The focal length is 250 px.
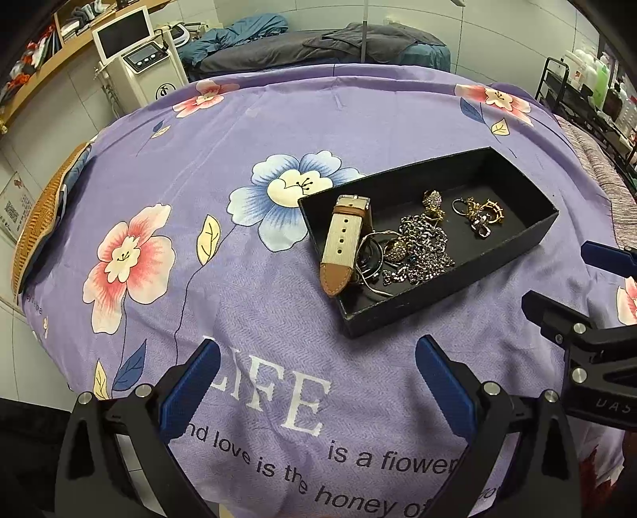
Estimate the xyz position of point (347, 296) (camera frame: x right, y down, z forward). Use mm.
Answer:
(20, 18, 163)

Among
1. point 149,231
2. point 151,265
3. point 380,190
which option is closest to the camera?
point 380,190

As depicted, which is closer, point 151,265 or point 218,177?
point 151,265

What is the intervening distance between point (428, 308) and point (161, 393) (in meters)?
0.157

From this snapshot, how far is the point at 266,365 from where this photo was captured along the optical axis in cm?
14.5

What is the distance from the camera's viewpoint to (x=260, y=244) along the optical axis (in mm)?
201

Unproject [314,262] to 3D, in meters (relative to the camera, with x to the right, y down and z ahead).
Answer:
(-0.003, -0.005, 0.183)

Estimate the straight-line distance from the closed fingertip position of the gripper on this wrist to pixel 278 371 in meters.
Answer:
0.040

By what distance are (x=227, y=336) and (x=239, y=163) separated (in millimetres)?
213

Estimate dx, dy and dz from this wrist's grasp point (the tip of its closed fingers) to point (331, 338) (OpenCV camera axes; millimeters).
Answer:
(9, 10, 22)

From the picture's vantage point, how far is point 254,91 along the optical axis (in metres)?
0.389

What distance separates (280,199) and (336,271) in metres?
0.135

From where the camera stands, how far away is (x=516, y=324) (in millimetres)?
128

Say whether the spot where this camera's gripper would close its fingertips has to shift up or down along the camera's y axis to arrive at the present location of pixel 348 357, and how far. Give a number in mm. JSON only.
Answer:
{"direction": "down", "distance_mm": 20}

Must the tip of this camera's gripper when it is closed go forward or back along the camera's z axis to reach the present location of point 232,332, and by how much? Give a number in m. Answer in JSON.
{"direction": "forward", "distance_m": 0.028}

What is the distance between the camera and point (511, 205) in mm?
174

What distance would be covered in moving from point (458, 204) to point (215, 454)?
0.280 meters

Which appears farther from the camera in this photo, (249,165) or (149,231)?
(249,165)

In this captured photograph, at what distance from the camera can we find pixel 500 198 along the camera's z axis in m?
0.185

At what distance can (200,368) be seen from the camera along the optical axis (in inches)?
3.47

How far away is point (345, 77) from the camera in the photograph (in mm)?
340

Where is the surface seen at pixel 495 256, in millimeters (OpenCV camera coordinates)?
(114, -9, 127)

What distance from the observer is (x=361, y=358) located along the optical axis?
5.67 inches

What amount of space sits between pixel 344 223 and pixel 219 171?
21.6cm

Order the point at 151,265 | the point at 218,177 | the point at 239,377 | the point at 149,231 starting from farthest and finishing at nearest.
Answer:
the point at 218,177 → the point at 149,231 → the point at 151,265 → the point at 239,377

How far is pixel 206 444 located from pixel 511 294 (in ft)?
0.806
